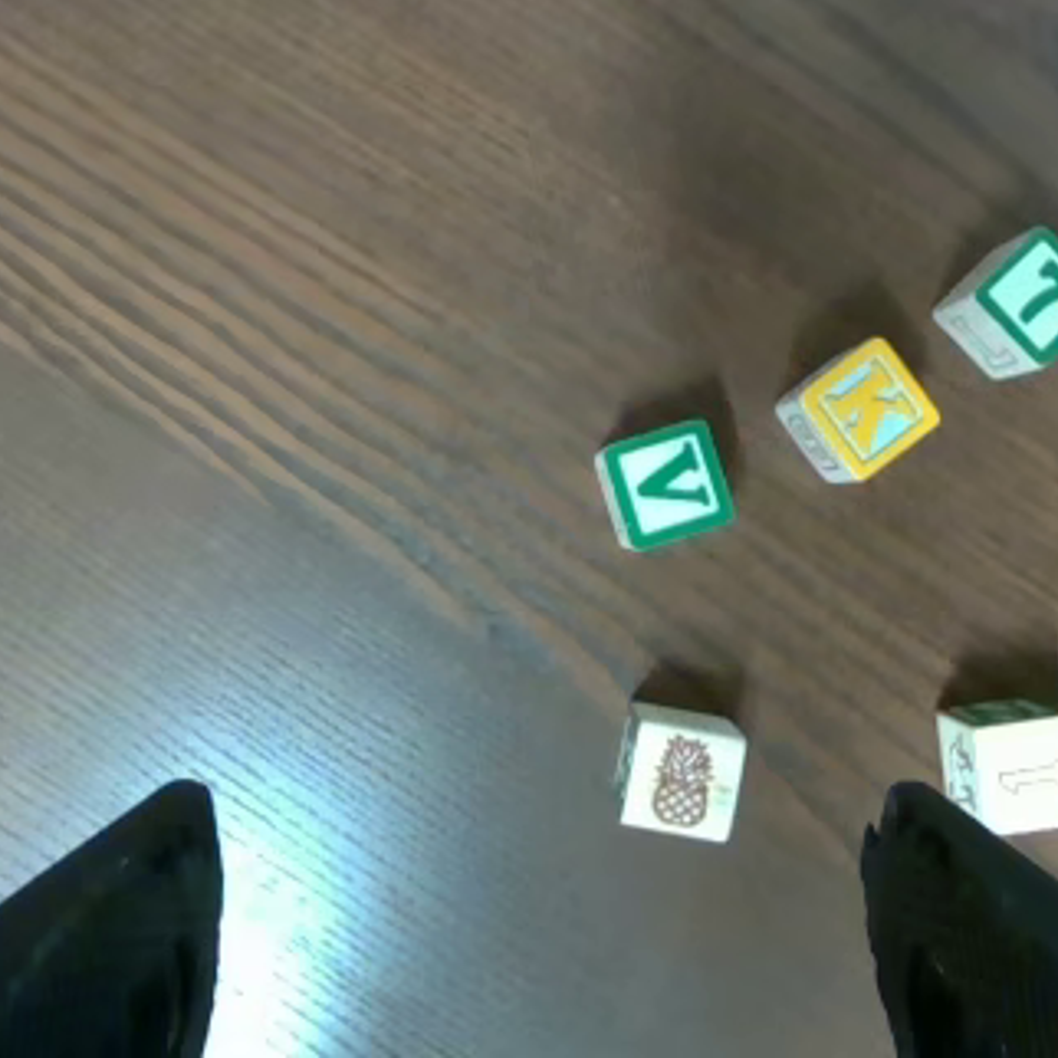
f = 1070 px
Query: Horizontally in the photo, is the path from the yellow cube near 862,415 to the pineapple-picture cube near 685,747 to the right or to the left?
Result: Left
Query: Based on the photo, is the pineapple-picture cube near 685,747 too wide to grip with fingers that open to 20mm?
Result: Yep
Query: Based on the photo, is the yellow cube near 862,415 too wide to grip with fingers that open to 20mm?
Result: Yep
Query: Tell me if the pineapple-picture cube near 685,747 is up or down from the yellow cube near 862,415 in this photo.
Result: Down
